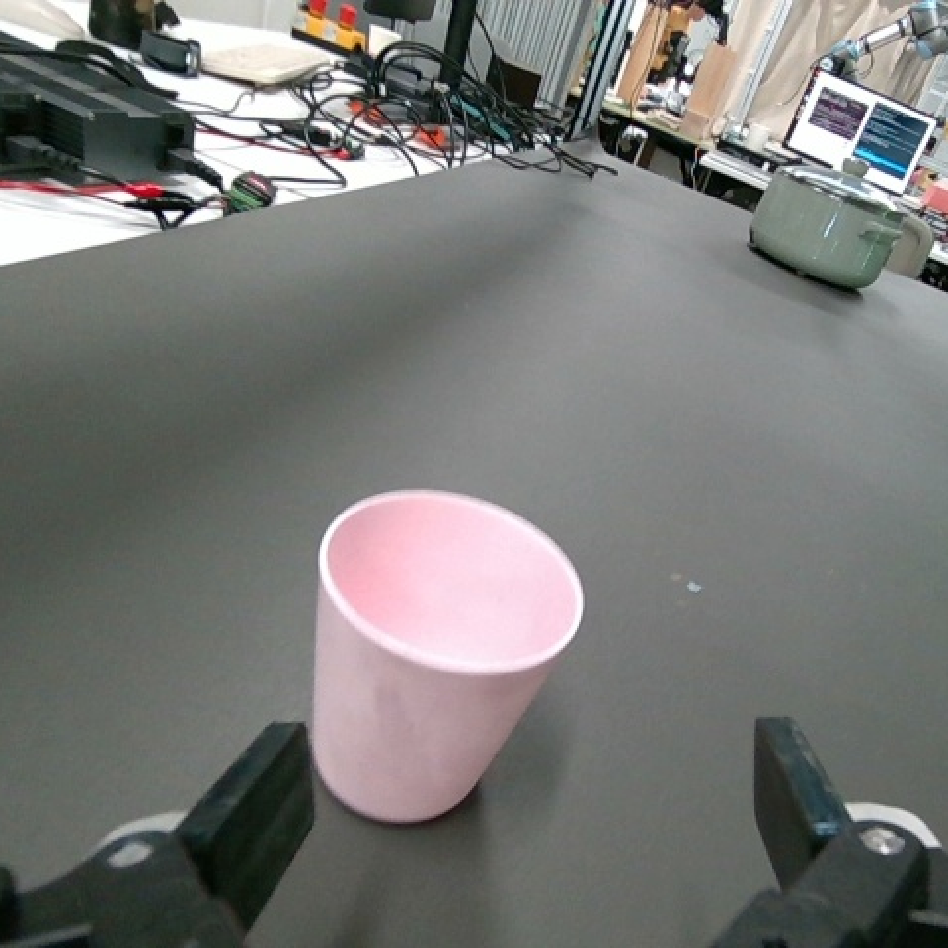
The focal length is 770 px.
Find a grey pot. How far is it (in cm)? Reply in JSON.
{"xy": [822, 222], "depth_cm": 124.0}
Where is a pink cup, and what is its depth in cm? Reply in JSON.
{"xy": [449, 611], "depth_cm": 26.1}
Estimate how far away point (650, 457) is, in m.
0.517
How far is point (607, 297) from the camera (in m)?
0.801
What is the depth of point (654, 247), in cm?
109.5
